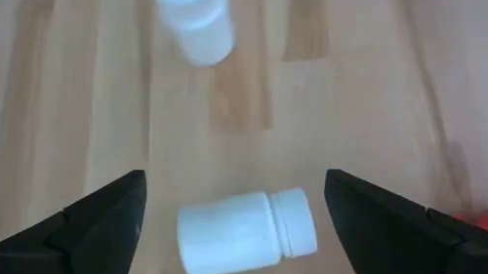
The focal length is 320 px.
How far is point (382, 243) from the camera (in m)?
0.079
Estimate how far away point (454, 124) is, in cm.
19.3
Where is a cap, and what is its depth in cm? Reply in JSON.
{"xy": [290, 204], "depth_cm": 16.5}
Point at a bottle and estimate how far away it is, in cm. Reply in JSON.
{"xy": [251, 228], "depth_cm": 16.2}
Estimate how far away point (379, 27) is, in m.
0.218
